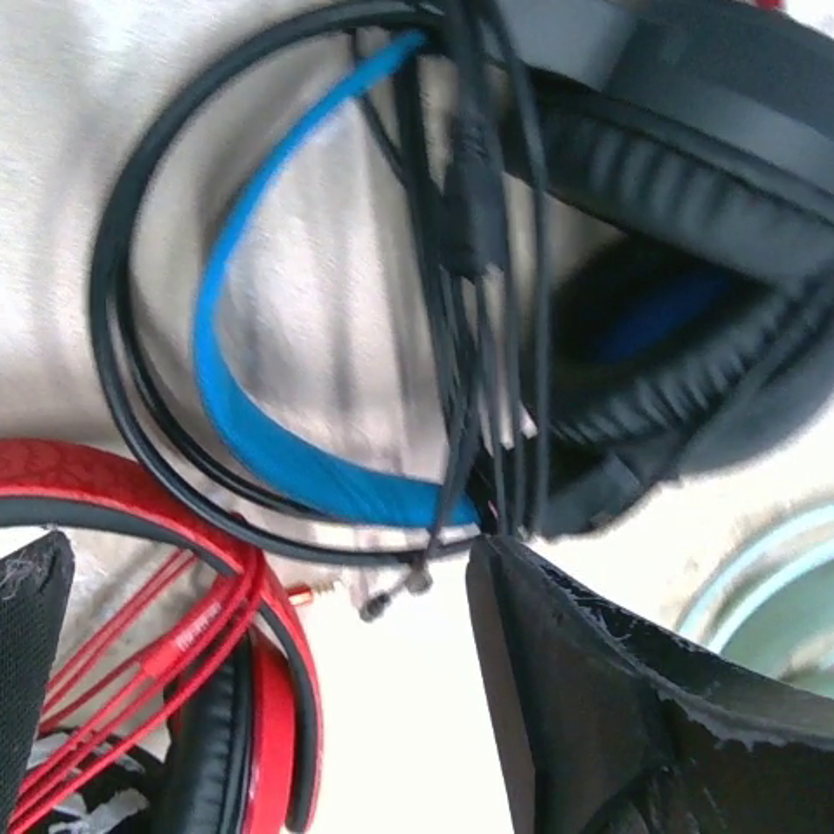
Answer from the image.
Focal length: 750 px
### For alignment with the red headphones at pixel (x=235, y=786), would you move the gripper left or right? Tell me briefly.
That's left.

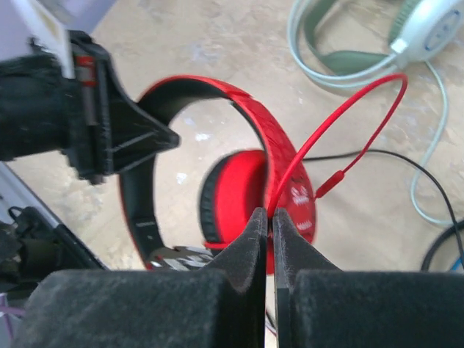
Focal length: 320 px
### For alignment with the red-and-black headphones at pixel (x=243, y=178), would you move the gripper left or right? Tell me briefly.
That's left.

